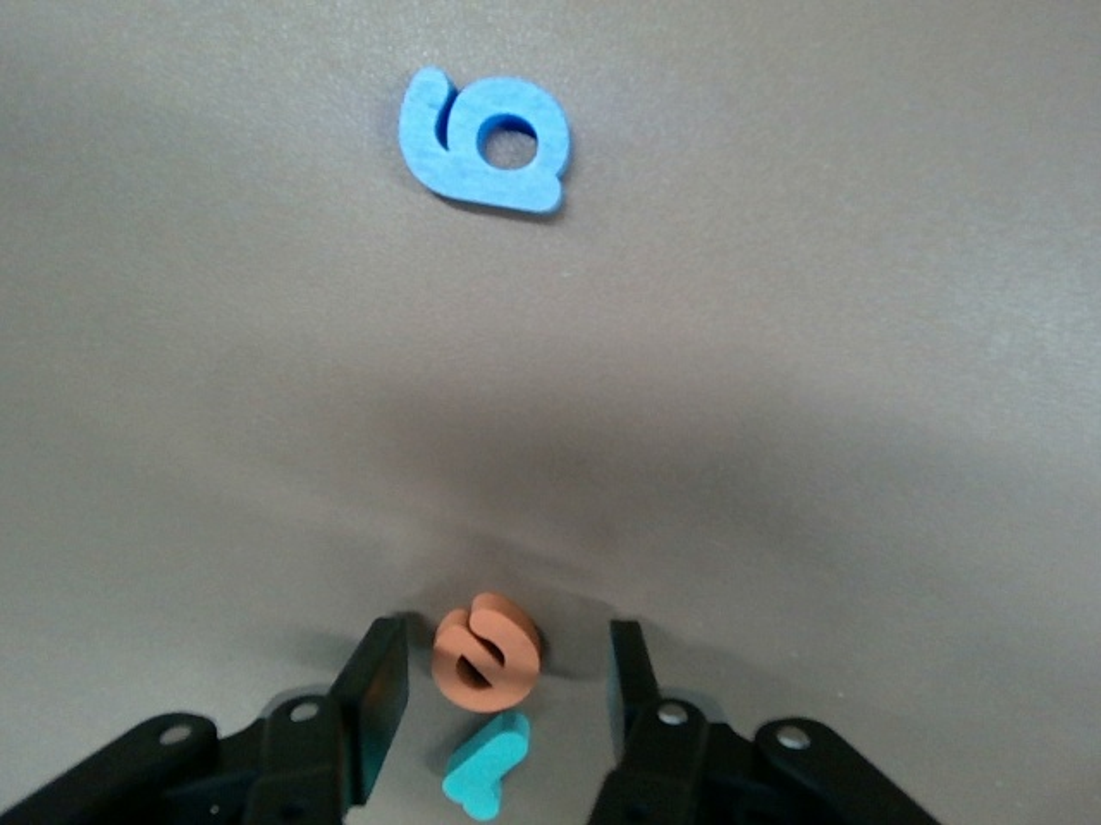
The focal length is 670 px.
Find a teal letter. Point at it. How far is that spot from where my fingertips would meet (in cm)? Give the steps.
Where the fingertips would meet: pixel (511, 657), depth ≈ 16.4 cm
Teal letter: pixel (489, 767), depth ≈ 16.1 cm
Ahead = object depth - fingertip depth = 16.1 - 16.4 = -0.3 cm
Right of the fingertips ≈ -0.5 cm
Down from the fingertips ≈ 2.6 cm
Distance = sqrt(ahead^2 + right^2 + down^2) = sqrt((-0.3)^2 + (-0.5)^2 + 2.6^2) = 2.7 cm
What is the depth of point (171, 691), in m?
0.164
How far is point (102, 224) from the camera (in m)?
0.139
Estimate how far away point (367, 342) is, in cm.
14.5
